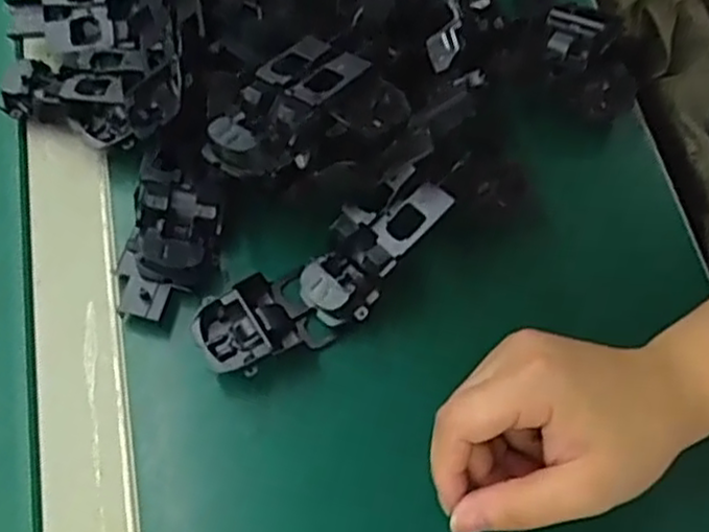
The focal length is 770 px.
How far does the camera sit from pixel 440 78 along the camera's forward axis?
0.39 metres

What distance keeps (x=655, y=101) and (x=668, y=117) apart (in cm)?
3.3

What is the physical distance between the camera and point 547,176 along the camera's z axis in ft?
1.37

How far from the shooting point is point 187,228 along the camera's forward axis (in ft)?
1.24

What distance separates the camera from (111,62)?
430mm

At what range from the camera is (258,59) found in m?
0.40

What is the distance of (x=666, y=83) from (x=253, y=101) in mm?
572

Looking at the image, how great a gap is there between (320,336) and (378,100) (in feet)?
0.38

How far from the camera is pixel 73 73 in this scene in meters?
0.41

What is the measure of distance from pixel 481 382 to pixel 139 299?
0.17 m

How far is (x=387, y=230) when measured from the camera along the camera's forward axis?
1.176 feet

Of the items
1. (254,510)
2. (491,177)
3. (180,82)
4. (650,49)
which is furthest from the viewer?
(650,49)

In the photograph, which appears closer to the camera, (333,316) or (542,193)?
(333,316)

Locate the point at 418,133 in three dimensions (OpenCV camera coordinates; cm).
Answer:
(2.8, -5.9, 35.4)

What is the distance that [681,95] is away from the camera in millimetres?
779

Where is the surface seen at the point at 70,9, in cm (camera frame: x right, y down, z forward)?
(-15.3, -13.6, 42.8)

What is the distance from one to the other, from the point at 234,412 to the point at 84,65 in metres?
0.21

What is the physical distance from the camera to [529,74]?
420mm

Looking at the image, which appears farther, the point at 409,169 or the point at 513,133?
the point at 513,133

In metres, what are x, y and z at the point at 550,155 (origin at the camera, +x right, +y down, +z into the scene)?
(0.105, -0.058, 0.421)

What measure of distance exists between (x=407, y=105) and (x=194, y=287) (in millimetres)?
133

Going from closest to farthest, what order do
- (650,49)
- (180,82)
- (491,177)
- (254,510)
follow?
(254,510) < (180,82) < (491,177) < (650,49)

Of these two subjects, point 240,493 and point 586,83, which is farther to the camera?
point 586,83
